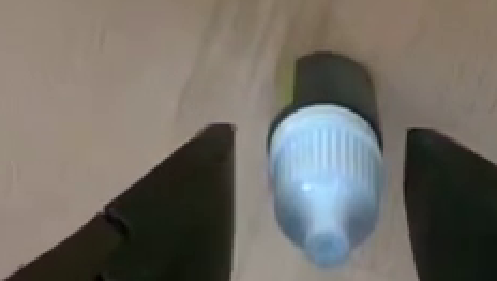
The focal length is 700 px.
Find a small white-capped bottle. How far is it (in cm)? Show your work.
Pixel: (328, 174)
Edges: (271, 166), (379, 153)
Size in the image = sqrt((379 - 271)**2 + (166 - 153)**2) = 109 px
True size ~ 1.6 cm
Depth = focal length * true size / size in the image = 700 * 1.6 / 109 = 10.3 cm
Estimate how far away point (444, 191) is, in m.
0.09
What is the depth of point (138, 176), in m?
0.14
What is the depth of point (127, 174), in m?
0.14
